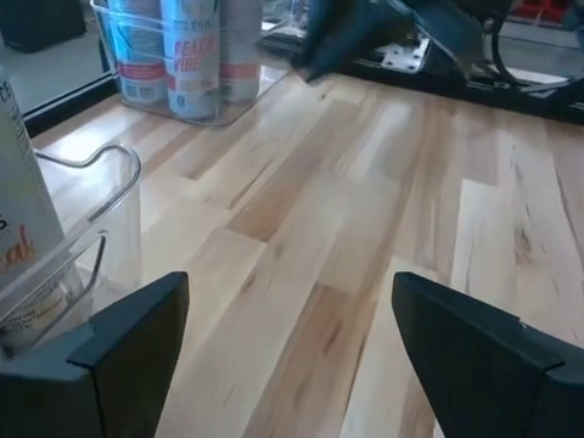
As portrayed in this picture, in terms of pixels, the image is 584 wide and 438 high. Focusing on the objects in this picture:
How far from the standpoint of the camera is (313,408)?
0.694 feet

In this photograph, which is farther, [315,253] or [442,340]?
[315,253]

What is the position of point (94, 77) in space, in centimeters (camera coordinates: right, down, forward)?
(-24.6, -17.6, 47.0)

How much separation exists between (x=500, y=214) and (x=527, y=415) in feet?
1.096

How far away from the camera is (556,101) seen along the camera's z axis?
525 millimetres

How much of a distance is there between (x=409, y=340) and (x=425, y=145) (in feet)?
1.258

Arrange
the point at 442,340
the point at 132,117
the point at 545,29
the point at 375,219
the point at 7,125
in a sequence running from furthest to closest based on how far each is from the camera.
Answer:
1. the point at 545,29
2. the point at 132,117
3. the point at 375,219
4. the point at 7,125
5. the point at 442,340

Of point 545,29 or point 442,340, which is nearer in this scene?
point 442,340

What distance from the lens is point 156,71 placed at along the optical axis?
1.360 ft

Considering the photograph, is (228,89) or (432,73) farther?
(432,73)

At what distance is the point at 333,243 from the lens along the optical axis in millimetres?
312

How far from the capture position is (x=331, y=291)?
275 millimetres

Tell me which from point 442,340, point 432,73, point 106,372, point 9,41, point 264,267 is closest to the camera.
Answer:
point 106,372

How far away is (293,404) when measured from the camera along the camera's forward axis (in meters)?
0.211

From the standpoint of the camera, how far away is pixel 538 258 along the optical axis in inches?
12.72

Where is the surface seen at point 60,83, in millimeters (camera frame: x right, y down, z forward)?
(-1619, -949, 2622)

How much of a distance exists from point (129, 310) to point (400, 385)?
0.636ft

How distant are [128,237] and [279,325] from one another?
0.446 feet

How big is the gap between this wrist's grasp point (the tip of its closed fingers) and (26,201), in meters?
0.124

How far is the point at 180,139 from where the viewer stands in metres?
0.410

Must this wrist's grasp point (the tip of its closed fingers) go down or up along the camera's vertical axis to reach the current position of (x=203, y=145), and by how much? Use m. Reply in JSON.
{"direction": "up", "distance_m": 0.097}

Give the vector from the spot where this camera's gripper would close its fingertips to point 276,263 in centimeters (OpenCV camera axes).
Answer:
(-1.3, 1.2, 18.0)

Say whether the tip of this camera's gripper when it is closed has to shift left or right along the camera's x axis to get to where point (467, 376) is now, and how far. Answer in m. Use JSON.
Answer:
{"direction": "right", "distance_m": 0.033}

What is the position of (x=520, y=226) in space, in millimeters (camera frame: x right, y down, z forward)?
(194, 7, 351)

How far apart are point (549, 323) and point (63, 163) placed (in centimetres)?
41.4

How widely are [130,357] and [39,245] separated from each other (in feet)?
0.428

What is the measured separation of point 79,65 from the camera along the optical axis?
2876mm
